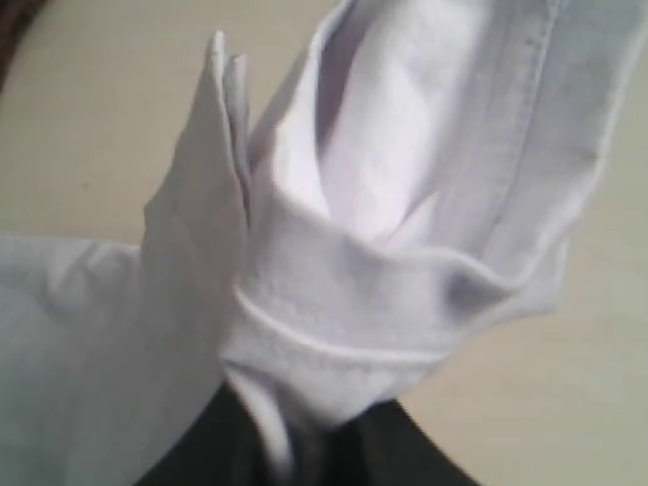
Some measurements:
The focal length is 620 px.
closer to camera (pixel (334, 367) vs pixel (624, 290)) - pixel (334, 367)
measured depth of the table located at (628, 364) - 11.0 in
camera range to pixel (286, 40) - 16.8 in
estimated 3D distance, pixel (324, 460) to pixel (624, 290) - 9.4 in
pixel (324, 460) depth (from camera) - 4.0 in
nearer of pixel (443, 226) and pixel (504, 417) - pixel (443, 226)
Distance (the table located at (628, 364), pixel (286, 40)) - 11.4 in
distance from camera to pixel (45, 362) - 13.6 in
